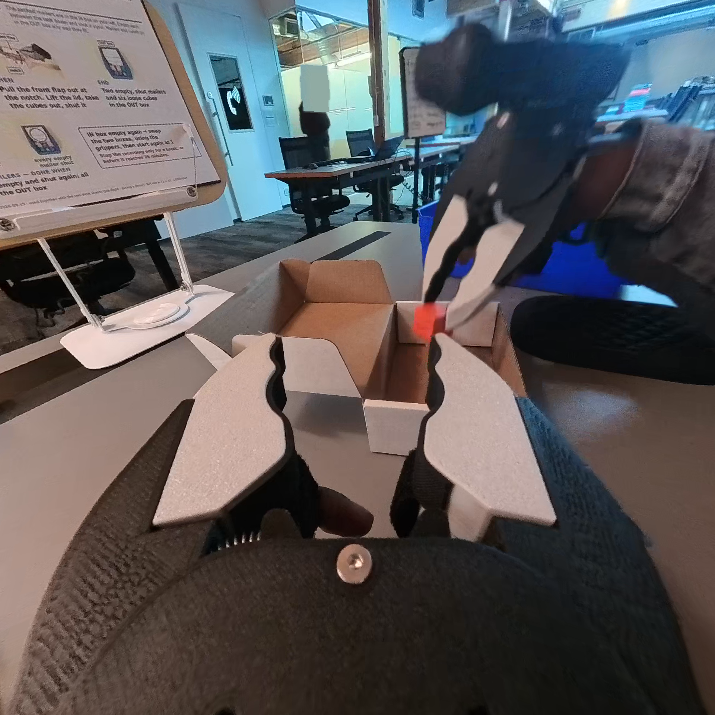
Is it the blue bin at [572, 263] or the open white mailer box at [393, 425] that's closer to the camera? The open white mailer box
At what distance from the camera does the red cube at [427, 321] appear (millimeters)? 257 mm
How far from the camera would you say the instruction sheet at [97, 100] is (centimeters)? 34.1 cm
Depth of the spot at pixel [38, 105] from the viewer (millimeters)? 310 mm
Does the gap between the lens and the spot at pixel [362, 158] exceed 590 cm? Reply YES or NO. NO
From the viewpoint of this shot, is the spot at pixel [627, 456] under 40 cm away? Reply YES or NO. YES
